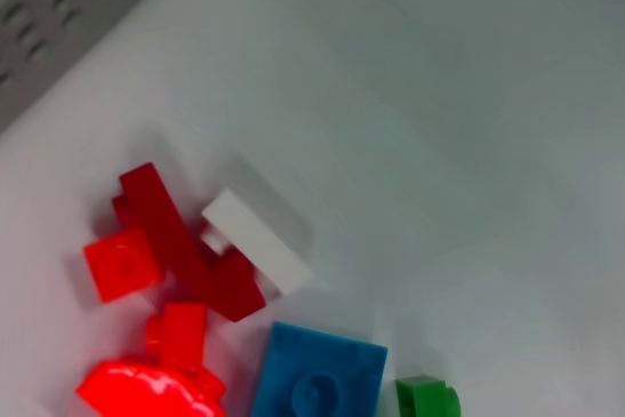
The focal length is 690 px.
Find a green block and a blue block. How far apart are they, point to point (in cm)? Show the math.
Green block: pixel (425, 397), depth ~ 18.3 cm
Blue block: pixel (318, 374), depth ~ 18.4 cm
Offset across the image ~ 2.9 cm
Depth offset = 18.4 - 18.3 = 0.1 cm
Total distance = sqrt(offset across the image**2 + depth offset**2) = sqrt(2.9**2 + 0.1**2) = 2.9 cm
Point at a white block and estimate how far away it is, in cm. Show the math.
Location: (232, 217)
Edge pixels: (214, 200), (300, 285)
Size in the image = sqrt((300 - 214)**2 + (285 - 200)**2) = 121 px
Real size ~ 3.2 cm
Distance from the camera = focal length * real size / size in the image = 690 * 3.2 / 121 = 18.2 cm
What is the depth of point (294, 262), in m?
0.183
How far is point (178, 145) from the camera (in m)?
0.196
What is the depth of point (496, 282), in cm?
20.8
